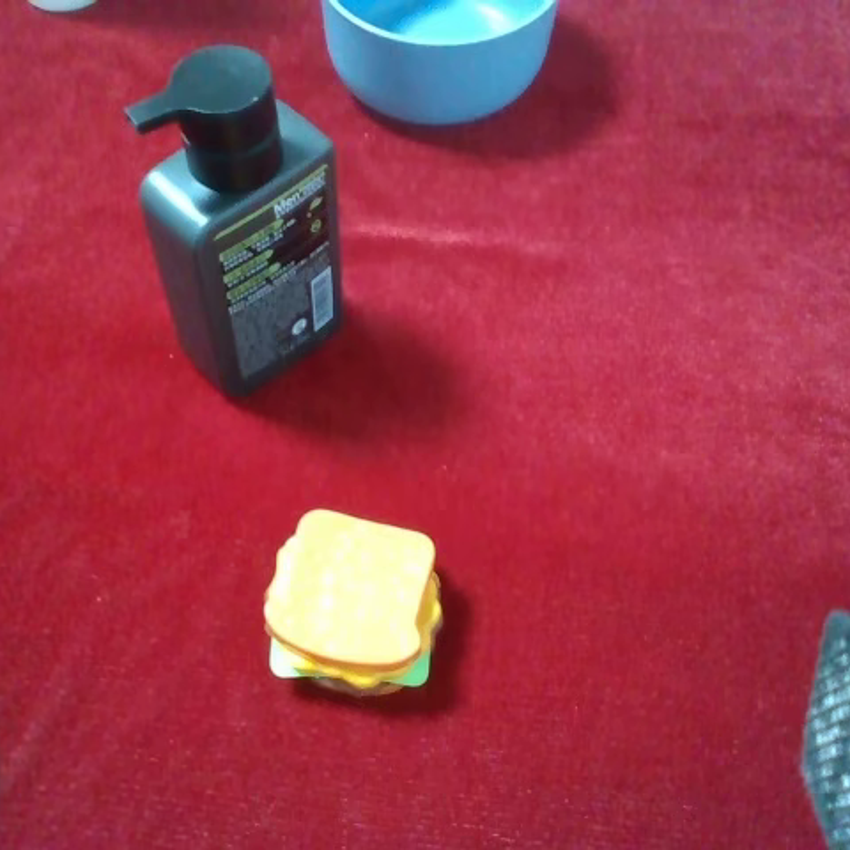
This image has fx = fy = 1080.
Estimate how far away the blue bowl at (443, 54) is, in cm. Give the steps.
Physical span ≈ 9.5 cm
Edge pixels: (333, 62), (542, 62)
Span in pixels = 542 − 333 = 209 px
Distance = focal length × physical span / span in pixels = 1080 × 9.5 / 209 = 49.1 cm
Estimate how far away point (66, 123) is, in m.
0.508
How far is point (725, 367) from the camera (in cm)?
42.1
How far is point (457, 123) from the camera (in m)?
0.498
